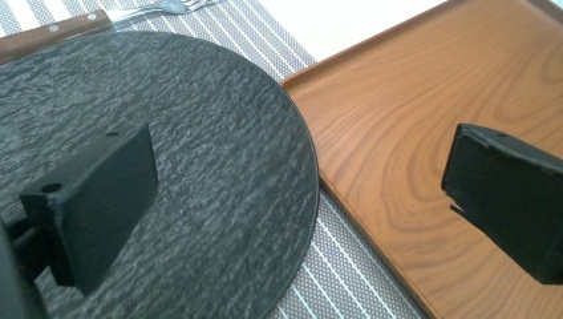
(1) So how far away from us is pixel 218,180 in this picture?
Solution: 17 cm
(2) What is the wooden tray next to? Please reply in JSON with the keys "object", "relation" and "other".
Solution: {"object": "wooden tray", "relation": "next to", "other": "round black plate"}
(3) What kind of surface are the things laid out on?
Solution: A striped, woven-looking cloth or mat
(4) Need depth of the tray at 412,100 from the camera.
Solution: 24 cm
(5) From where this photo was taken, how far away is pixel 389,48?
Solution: 26 cm
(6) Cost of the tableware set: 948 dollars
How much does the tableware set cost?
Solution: 948 dollars
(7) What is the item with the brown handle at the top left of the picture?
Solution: It is a fork with a brown handle and metal tines.
